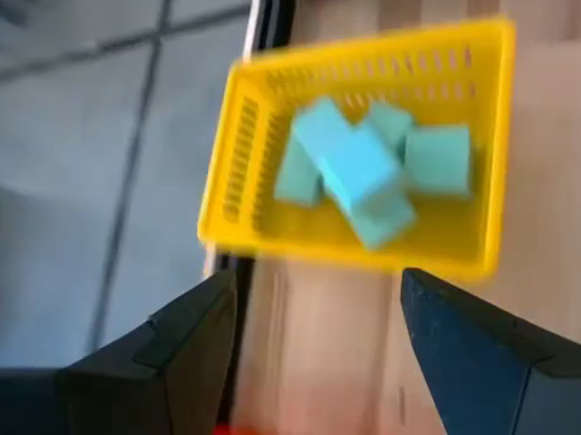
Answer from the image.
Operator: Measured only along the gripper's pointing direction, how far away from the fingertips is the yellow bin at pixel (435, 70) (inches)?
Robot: 4.6 inches
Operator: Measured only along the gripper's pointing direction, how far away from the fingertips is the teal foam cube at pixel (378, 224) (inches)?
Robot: 3.6 inches
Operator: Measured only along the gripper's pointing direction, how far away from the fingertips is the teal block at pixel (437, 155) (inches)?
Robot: 3.9 inches
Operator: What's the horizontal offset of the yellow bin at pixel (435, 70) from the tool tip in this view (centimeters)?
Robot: 6.4 centimeters to the right
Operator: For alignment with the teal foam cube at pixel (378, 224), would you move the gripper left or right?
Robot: right
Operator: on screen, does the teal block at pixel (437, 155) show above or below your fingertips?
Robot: above
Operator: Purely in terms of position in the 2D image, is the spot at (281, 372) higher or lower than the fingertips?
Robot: lower
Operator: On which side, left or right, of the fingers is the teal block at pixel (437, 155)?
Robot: right
